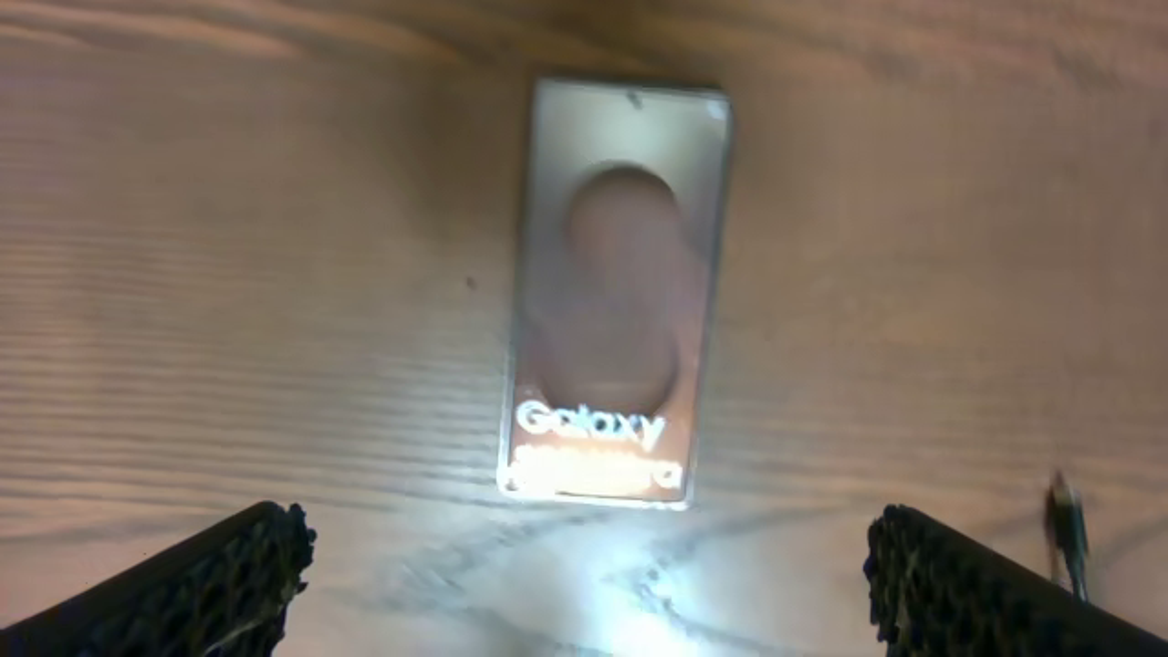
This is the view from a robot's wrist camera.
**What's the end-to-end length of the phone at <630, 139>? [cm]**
It's about 16.4 cm long.

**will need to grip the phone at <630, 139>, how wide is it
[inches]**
About 3.0 in, judging by the image.

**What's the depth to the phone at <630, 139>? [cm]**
22.2 cm.

